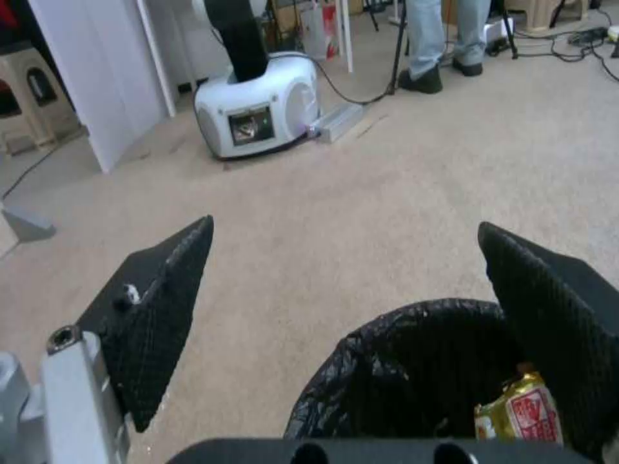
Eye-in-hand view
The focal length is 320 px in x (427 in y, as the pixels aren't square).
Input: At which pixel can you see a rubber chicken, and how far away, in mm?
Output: Not in frame
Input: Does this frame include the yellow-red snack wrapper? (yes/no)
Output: Yes
